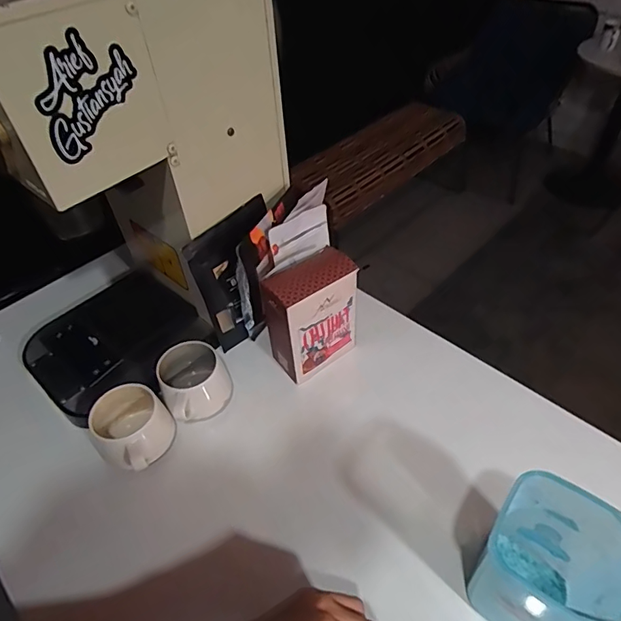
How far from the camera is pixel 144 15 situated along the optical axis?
394mm

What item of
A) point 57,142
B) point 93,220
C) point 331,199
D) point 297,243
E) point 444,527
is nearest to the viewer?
point 57,142

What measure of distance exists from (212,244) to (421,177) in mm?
1764

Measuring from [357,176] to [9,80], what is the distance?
1.47 metres

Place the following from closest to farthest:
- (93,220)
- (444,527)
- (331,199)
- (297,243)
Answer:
(444,527)
(93,220)
(297,243)
(331,199)

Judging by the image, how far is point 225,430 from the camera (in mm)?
623

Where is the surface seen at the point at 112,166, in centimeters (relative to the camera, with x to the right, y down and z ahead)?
(-18.4, -13.4, 43.5)

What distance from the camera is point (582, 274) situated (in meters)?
1.97

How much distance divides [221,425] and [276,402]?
3.08 inches

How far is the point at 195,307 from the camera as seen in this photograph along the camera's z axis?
2.193 feet

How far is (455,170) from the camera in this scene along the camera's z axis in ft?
6.93

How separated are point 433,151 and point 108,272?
156.5cm

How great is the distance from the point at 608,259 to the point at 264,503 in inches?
76.80

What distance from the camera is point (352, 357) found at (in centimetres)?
66.5

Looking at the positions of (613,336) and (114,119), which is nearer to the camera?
(114,119)

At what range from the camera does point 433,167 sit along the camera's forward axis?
214.8 cm

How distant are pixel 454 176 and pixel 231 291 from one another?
5.819 ft

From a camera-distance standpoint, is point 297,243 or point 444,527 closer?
point 444,527

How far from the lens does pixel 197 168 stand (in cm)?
57.0

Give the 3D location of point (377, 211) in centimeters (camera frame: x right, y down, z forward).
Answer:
(29.5, -43.6, 205.4)

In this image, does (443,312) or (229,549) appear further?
(443,312)

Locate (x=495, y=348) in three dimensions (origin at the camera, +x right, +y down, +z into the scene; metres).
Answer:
(0.718, 0.149, 1.812)

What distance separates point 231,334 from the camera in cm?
66.9
